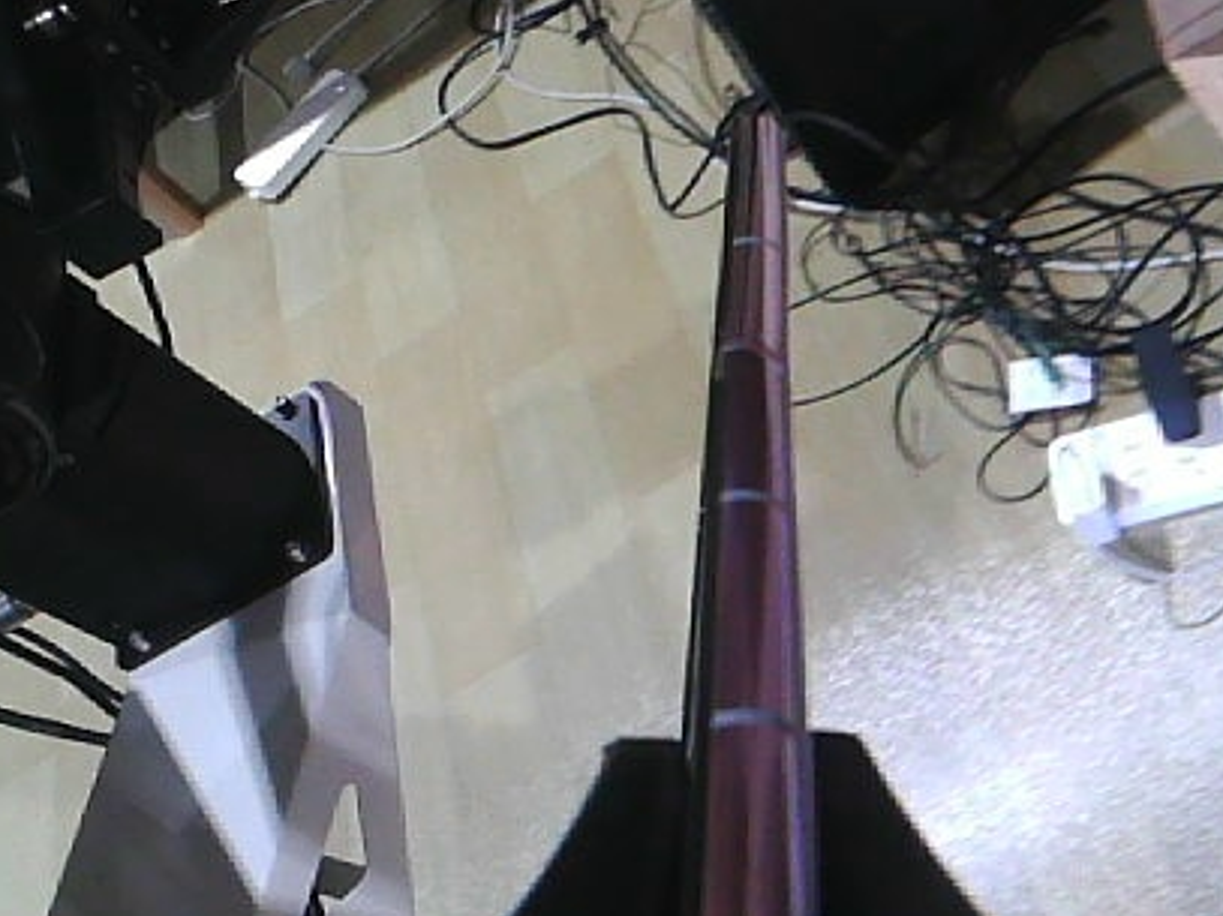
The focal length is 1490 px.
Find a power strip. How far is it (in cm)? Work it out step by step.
Pixel: (1116, 479)
Opposite edges: (1153, 416), (1182, 513)
Apparent span = √((1182 − 1153)² + (513 − 416)²) = 101 px
Actual span ≈ 8.7 cm
Distance = focal length × actual span / apparent span = 1490 × 8.7 / 101 = 128.3 cm
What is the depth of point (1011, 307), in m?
1.40
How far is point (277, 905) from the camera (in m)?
0.45
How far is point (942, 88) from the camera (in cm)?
150.8
